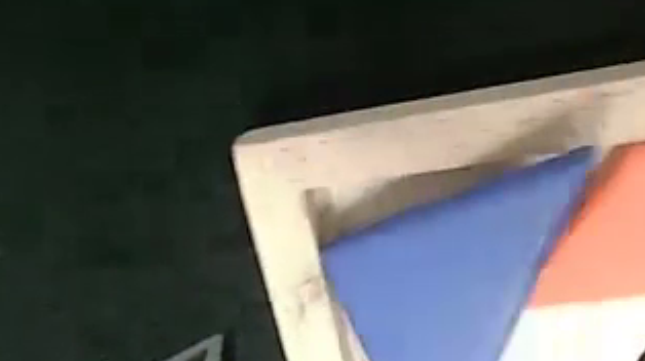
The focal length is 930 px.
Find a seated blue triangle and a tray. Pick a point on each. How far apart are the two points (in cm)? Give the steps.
Seated blue triangle: at (440, 286), depth ≈ 15.2 cm
Tray: at (284, 282), depth ≈ 15.9 cm
Difference in the image plane ≈ 2.5 cm
Depth difference = 15.9 - 15.2 = 0.7 cm
Distance = √(difference in the image plane² + depth difference²) = √(2.5² + 0.7²) = 2.6 cm
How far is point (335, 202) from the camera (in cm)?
15.6
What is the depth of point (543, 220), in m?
0.143
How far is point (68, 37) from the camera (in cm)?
15.6
